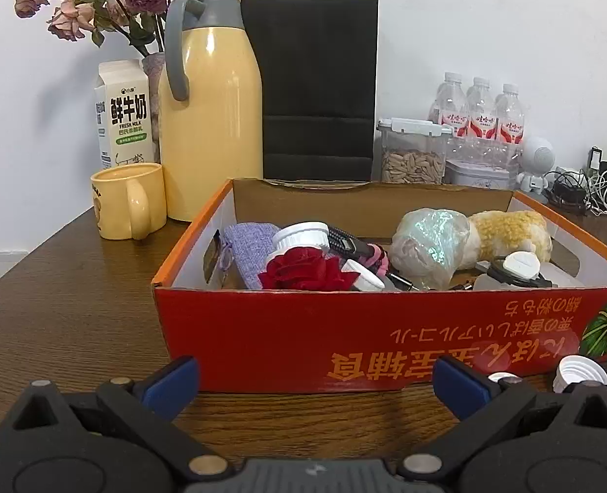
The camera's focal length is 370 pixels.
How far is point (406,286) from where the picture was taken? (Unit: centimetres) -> 27.3 cm
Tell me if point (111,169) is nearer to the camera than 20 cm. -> no
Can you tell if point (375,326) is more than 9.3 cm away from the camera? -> yes
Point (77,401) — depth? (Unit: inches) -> 3.2 in
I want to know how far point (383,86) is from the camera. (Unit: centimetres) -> 62.8 cm
